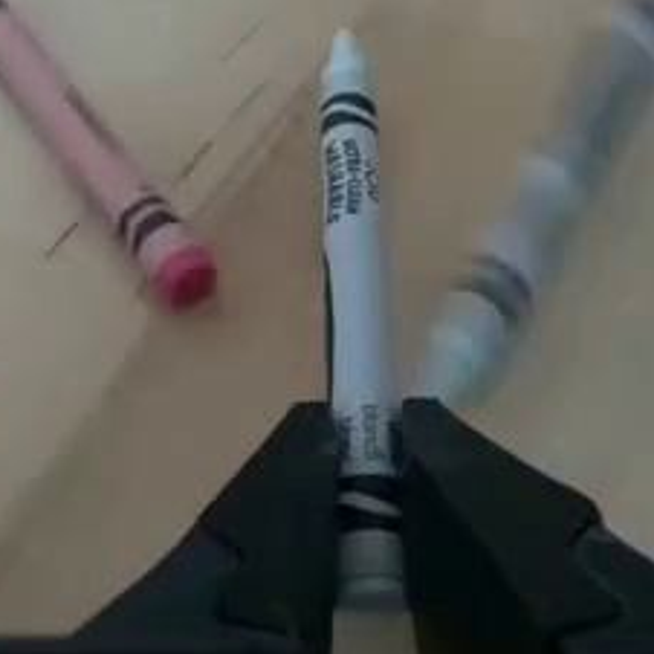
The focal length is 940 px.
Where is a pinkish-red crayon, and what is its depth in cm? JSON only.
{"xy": [70, 120], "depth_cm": 15.5}
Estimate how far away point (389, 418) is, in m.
0.106
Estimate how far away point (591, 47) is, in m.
0.158
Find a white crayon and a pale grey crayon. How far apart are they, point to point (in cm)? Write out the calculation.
White crayon: at (360, 227), depth: about 12.9 cm
Pale grey crayon: at (548, 195), depth: about 14.2 cm
Difference across the image: about 3.0 cm
Depth difference = 14.2 - 12.9 = 1.3 cm
Distance = sqrt(difference across the image^2 + depth difference^2) = sqrt(3.0^2 + 1.3^2) = 3.3 cm
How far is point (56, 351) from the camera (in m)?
0.137
